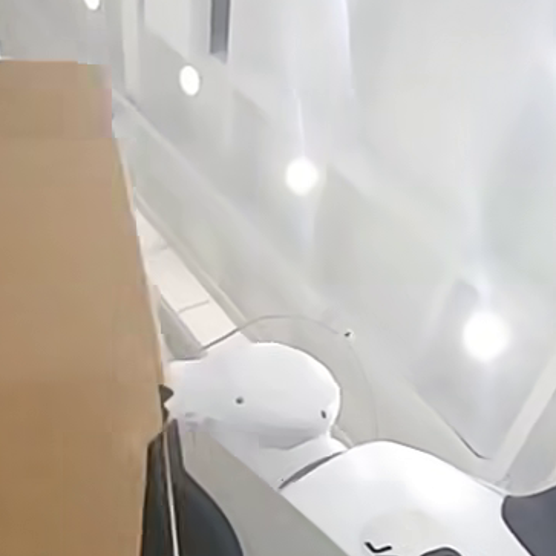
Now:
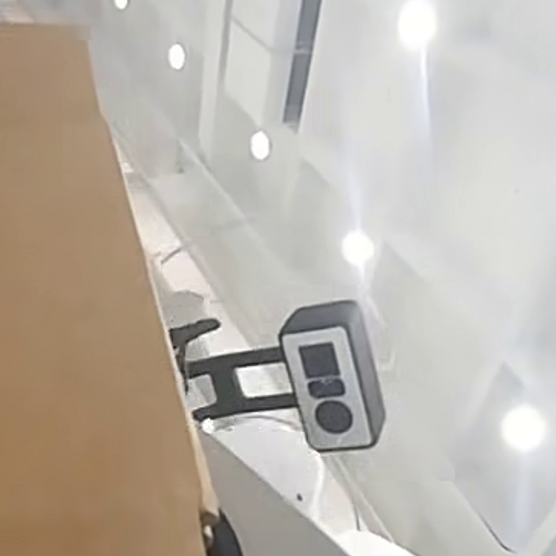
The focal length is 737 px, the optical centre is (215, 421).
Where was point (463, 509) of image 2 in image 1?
[434, 425]
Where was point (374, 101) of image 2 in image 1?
[301, 21]
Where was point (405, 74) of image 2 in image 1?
out of view
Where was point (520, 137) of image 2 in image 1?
[452, 41]
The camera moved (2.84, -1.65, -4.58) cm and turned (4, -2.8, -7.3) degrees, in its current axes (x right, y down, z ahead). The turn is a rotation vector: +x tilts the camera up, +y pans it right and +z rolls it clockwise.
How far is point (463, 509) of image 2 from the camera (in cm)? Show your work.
In image 1: (434, 425)
Lens distortion: small
Without the rotation = (434, 425) rotated by (-4, 2.8, 7.3) degrees = (469, 508)
Parallax in x = 469 − 463 = 6 px, too small to triangulate
Depth by eye ≈ 558.7 cm
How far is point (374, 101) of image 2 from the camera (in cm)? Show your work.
In image 1: (301, 21)
Lens distortion: too large to triangulate
Depth by eye ≈ 529.4 cm
